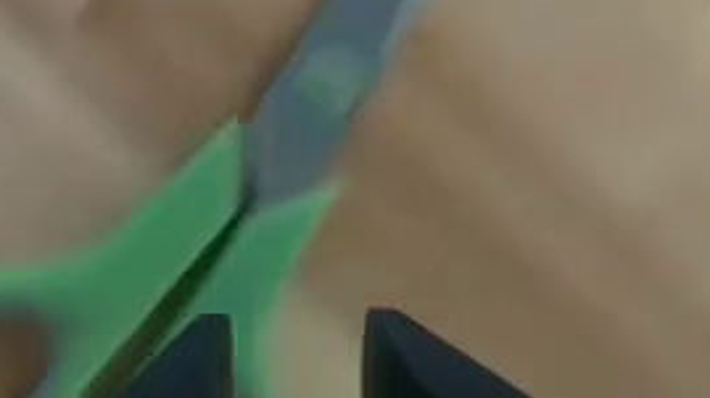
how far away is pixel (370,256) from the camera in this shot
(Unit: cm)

I'd estimate 17.1 cm.

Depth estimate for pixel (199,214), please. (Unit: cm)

15.4 cm.

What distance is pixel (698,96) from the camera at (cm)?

Maybe 18.6 cm.

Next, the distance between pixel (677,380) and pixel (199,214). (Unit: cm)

~10.4 cm

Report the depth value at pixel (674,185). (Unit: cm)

Somewhere near 18.5 cm.

